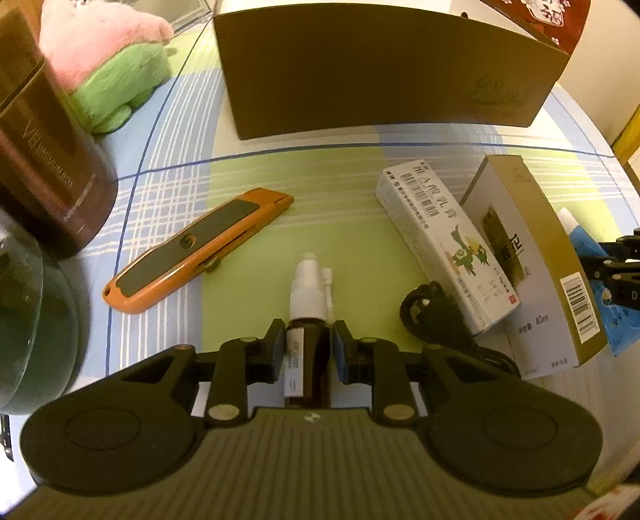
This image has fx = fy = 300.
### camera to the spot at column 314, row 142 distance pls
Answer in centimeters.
24.5 cm

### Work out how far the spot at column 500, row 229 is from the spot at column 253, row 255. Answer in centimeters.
16.5 cm

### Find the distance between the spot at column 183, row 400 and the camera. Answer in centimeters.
7.2 cm

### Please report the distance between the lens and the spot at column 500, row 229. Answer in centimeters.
16.5 cm

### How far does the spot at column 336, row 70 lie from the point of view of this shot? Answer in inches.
7.7 in

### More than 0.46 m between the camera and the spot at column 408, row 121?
no

